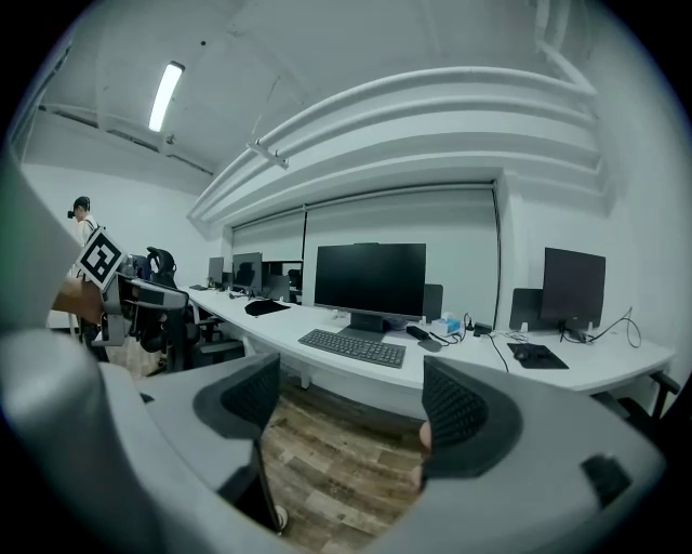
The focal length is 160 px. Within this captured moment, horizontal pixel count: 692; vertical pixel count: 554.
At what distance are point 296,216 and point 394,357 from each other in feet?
5.88

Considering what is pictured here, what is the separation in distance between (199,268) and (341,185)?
11.089ft

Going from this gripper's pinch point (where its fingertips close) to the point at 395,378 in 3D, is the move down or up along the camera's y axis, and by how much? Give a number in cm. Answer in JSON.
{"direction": "down", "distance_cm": 24.9}

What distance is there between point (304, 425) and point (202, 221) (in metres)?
3.93

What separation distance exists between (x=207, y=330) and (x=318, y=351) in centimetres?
117.1

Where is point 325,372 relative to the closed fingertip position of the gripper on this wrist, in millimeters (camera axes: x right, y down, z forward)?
(-195, 800, 1201)

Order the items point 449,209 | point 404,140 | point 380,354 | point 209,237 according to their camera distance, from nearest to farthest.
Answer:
point 380,354 < point 404,140 < point 449,209 < point 209,237

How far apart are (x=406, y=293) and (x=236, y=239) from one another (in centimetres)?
302.5

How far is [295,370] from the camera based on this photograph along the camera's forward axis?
4.797ft

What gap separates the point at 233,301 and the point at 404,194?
183.8cm

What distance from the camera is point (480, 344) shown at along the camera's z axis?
0.58 metres

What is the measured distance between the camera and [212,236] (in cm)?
266.1

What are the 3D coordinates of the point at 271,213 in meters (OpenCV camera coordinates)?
(-1.023, -0.823, 1.977)

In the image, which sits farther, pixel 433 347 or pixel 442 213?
pixel 442 213

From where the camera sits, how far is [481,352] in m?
0.52

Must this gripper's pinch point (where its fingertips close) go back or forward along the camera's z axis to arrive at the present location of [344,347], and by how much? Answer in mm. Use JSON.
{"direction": "forward", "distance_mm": 485}

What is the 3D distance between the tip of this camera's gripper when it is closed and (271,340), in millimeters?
696

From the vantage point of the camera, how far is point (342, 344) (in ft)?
2.01

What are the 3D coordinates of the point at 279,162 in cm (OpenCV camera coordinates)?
(-61.9, -100.5, 122.4)

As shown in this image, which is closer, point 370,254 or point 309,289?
point 370,254

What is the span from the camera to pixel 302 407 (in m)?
1.07

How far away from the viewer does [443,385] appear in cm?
6.1

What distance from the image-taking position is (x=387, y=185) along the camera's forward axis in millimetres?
1250

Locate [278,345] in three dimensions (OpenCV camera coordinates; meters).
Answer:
(-0.305, 0.303, 0.643)

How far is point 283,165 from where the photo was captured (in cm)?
126.0

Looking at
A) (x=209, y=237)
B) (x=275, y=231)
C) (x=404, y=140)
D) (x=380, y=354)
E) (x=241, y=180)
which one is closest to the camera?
(x=380, y=354)

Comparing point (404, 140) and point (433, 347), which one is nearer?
point (433, 347)
